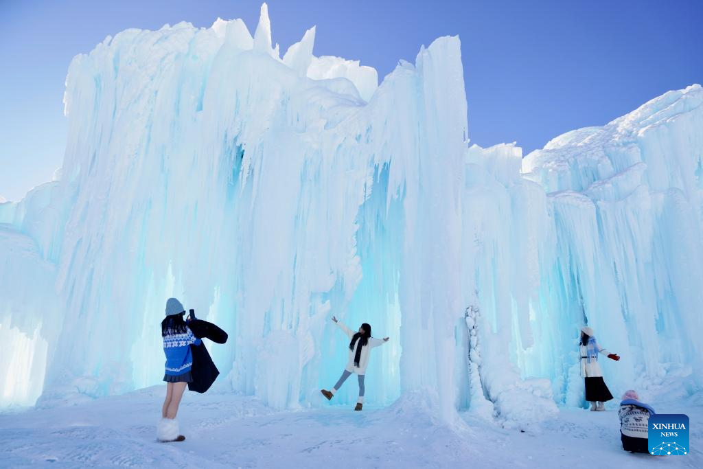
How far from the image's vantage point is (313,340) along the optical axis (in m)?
8.05

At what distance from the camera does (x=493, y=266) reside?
36.0ft

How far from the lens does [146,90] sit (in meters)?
9.97

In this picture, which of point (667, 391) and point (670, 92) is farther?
point (670, 92)

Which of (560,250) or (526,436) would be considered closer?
(526,436)

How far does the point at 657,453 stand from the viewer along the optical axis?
14.7 ft

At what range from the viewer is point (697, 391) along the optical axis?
1024cm

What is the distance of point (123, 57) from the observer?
10.6 metres

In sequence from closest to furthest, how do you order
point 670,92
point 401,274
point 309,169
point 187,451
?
point 187,451
point 401,274
point 309,169
point 670,92

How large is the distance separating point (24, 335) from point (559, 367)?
14.8 metres

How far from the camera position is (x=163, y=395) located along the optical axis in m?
6.91

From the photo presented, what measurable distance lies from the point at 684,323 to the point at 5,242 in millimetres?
17255

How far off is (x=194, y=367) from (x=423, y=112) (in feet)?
16.7

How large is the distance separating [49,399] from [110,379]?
994 millimetres

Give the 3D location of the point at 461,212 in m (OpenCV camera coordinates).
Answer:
(1.54, -0.31, 6.28)

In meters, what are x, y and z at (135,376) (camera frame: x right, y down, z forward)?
(-4.99, 3.28, 10.30)

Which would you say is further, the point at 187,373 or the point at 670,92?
the point at 670,92

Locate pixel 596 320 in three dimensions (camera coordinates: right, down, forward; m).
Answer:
(6.38, 2.24, 11.63)

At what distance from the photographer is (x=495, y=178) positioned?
12766 mm

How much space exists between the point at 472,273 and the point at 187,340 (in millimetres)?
6389

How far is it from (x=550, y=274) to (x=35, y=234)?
46.7 ft

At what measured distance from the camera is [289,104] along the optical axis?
995cm

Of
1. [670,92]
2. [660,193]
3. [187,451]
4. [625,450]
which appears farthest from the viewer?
[670,92]
